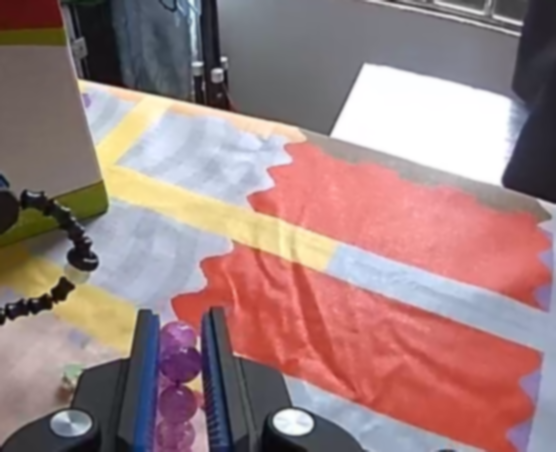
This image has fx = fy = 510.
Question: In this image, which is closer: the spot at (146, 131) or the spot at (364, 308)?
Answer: The spot at (364, 308)

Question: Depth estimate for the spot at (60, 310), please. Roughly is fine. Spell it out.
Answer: Two hundred forty-three millimetres

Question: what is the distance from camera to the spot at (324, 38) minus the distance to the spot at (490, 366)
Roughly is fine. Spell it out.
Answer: Eight hundred nineteen millimetres

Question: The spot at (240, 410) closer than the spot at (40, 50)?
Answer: Yes

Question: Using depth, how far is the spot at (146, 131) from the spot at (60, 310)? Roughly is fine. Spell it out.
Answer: One hundred fifty-nine millimetres

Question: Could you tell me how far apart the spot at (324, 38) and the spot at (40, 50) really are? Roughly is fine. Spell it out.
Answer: Nine hundred eighteen millimetres

